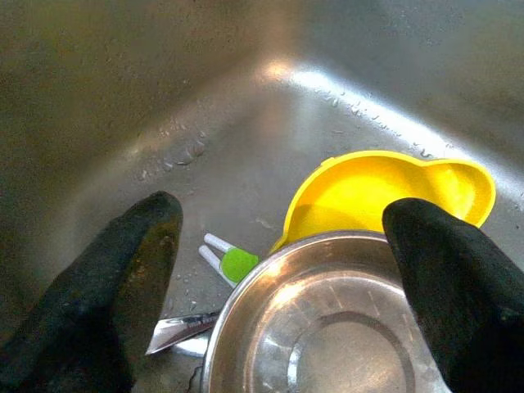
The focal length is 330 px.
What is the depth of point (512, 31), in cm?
20.4
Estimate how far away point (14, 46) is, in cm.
16.8
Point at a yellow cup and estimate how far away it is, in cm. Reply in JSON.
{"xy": [385, 192], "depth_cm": 22.1}
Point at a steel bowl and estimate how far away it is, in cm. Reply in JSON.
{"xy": [327, 328], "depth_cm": 19.3}
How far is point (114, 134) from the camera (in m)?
0.25
